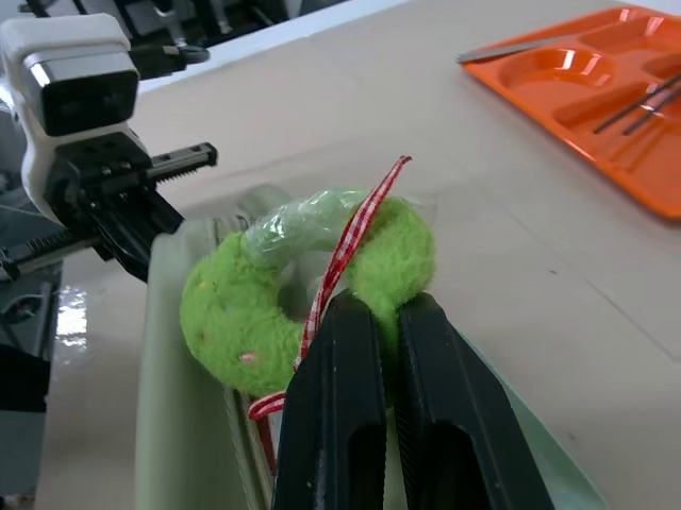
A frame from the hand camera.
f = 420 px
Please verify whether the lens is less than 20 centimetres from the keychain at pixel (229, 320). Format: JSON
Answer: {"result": true}
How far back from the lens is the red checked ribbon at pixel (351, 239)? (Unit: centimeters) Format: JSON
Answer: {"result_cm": 9.3}
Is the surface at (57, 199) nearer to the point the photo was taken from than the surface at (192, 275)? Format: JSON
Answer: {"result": false}
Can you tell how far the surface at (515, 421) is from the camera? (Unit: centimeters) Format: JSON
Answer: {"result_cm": 6.2}
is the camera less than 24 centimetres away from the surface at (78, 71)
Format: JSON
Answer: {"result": true}
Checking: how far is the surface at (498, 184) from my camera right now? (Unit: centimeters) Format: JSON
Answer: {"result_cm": 36.2}
